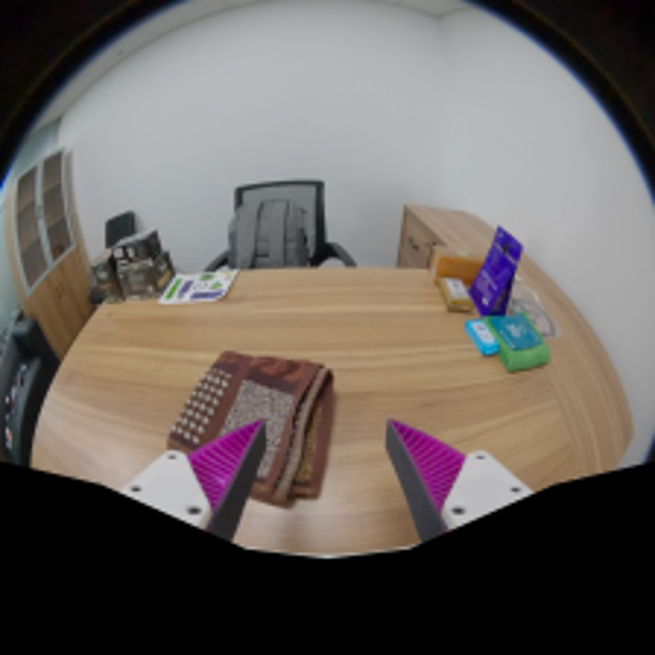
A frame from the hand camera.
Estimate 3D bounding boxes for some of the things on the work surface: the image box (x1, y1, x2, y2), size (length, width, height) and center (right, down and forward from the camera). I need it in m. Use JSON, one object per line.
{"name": "brown folded cloth", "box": [167, 351, 333, 506], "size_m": [0.189, 0.178, 0.054], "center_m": [-0.087, 0.122, 0.296]}

